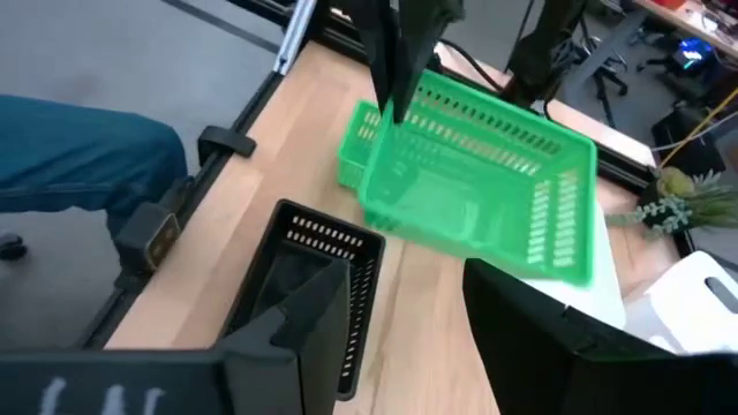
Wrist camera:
the green basket at (480,173) sideways correction = Right 8 cm
jaw tip to the black slotted plastic basket at (311,236) distance = 28 cm
the green basket at (480,173) approach depth from the jaw tips = 21 cm
